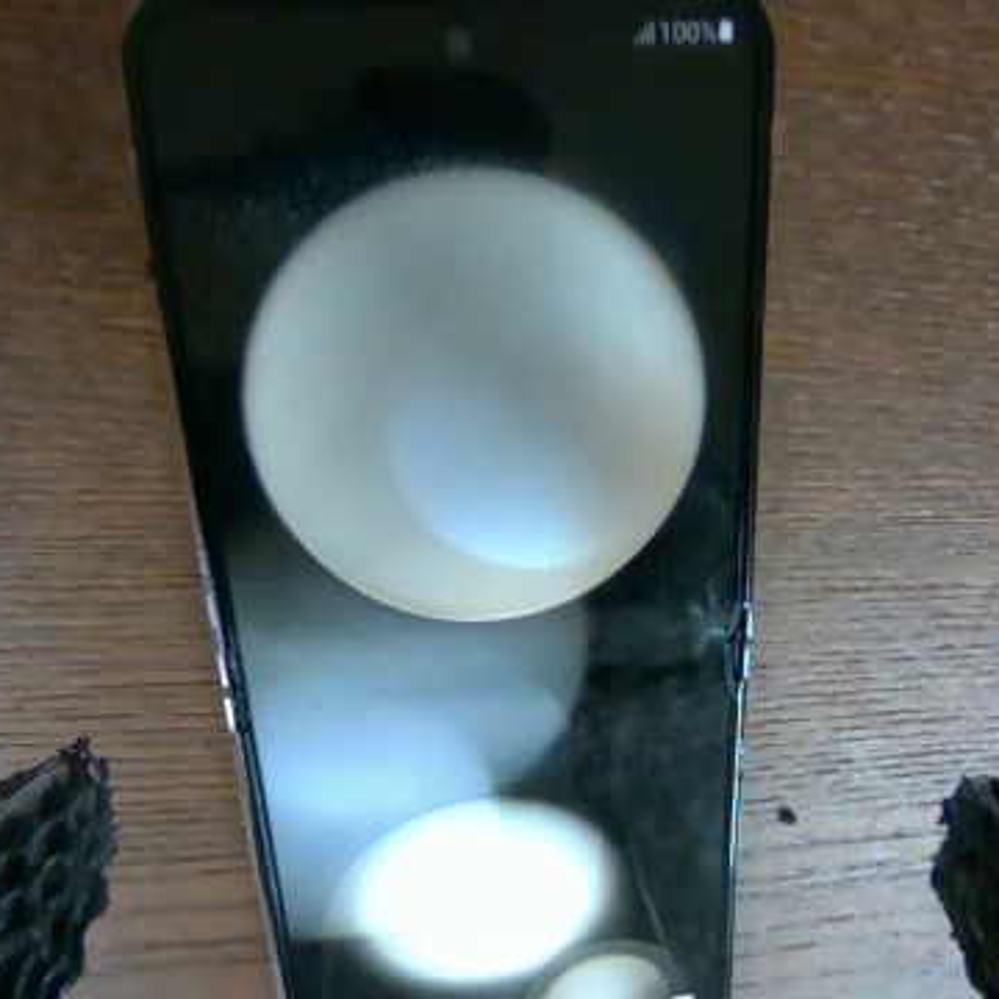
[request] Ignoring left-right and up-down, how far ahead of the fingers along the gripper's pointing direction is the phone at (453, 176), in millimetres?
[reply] 36
